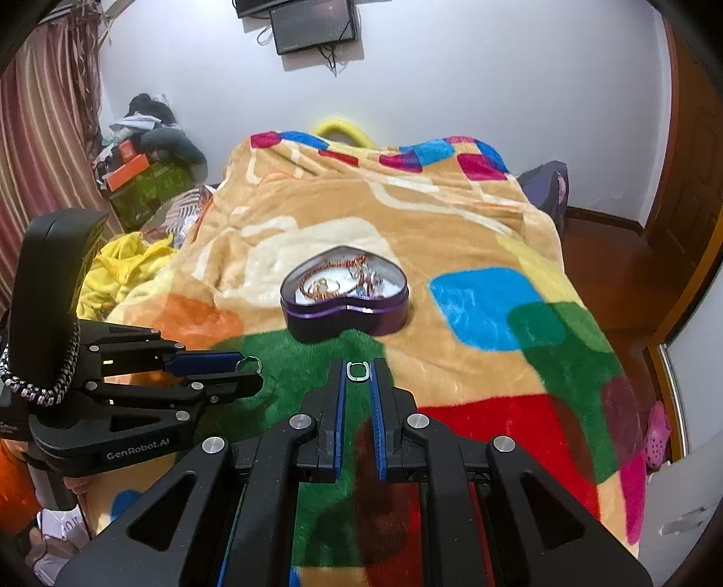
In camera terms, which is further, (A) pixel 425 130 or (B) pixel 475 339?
(A) pixel 425 130

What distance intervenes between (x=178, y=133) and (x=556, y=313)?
1.908 m

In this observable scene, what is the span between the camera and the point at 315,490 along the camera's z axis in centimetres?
12.9

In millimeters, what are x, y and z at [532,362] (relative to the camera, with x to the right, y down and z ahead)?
(131, 46, 168)

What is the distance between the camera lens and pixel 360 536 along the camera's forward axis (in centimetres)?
10.7

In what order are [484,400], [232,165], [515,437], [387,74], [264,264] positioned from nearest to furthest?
1. [515,437]
2. [484,400]
3. [264,264]
4. [232,165]
5. [387,74]

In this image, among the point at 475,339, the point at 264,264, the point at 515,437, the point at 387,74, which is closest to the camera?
the point at 515,437

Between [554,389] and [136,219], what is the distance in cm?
200.2

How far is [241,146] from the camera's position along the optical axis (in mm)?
660

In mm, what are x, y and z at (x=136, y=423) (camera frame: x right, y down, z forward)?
(-96, 56, 88)

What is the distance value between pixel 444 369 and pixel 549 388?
0.080 m

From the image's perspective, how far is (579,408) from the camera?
0.135 m

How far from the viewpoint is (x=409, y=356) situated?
182 millimetres

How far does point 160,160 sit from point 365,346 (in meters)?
1.779

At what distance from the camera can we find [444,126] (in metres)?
1.144

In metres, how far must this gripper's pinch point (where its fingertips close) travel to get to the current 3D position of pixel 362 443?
0.054

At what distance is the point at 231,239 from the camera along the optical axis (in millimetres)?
348

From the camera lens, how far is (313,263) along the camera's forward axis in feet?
0.833

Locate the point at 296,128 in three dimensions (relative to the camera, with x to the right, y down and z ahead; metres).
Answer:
(-0.302, -0.919, 1.286)

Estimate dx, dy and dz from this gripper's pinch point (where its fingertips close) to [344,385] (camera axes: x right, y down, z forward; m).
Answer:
(-0.004, -0.004, -0.029)

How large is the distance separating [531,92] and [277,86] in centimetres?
129.6

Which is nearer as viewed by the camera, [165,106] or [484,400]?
[484,400]

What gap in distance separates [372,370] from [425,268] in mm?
177

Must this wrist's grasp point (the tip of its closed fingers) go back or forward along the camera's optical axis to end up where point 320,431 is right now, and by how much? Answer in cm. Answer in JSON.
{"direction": "back", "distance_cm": 5.4}

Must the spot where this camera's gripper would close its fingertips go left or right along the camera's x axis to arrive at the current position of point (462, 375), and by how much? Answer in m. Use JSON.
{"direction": "right", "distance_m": 0.071}

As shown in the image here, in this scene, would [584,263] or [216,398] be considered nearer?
[216,398]

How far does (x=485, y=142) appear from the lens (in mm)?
1143
